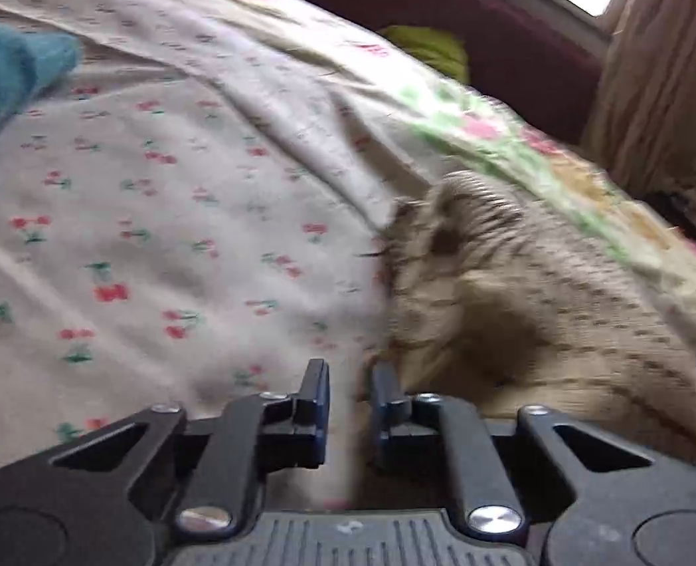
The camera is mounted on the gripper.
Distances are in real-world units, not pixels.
> how far away is the spot at column 186, row 140 from the spot at column 358, row 230
about 109 millimeters
> Which lies at a shorter distance from the camera: the spot at column 414, row 223 or the spot at column 186, row 140?
the spot at column 186, row 140
> Quick check: how far is the spot at column 653, row 18 from the spot at column 130, row 332?
about 2093 millimeters
> Is the gap between the camera and the spot at column 358, row 230 smaller than 600 millimeters?
yes
> Work out whether the spot at column 130, row 332 or the spot at column 279, row 168 is the more distant one.
the spot at column 279, row 168
> So how far is the spot at column 415, row 191 from the spot at column 279, row 168?
about 119 millimeters
> distance from camera to the spot at column 653, row 18?
about 1454 millimeters
